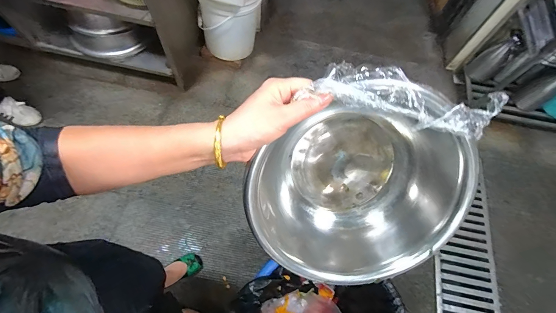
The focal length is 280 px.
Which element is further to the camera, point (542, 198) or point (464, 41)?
point (464, 41)

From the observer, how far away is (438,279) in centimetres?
132.1

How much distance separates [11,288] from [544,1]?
77.33 inches

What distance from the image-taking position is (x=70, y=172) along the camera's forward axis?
0.29 m

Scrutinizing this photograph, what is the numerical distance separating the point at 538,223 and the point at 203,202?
66.26 inches

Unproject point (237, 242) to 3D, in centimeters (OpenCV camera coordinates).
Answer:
(-18.9, 40.3, 131.5)

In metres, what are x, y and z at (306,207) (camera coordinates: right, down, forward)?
(0.046, 0.083, 0.456)

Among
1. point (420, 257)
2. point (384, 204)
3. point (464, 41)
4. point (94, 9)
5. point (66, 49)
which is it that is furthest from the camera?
point (464, 41)

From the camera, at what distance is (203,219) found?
133.6 cm

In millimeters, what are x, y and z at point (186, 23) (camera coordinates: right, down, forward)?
(-477, -697, 1473)

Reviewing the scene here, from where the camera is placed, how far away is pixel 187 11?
1437 mm

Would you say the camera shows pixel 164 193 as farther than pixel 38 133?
Yes

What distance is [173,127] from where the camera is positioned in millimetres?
301

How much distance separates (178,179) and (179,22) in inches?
31.92

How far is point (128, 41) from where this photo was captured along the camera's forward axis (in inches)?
56.09

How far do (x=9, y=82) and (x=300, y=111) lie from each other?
199.2 centimetres

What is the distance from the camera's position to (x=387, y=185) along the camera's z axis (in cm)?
45.5

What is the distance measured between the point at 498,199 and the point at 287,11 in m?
1.66

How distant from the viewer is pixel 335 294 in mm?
1141

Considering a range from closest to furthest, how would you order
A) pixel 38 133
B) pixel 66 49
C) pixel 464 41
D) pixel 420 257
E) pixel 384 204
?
1. pixel 38 133
2. pixel 420 257
3. pixel 384 204
4. pixel 66 49
5. pixel 464 41

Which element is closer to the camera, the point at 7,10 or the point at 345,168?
the point at 345,168

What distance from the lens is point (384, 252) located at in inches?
16.78

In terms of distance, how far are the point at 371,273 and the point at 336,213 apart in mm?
105
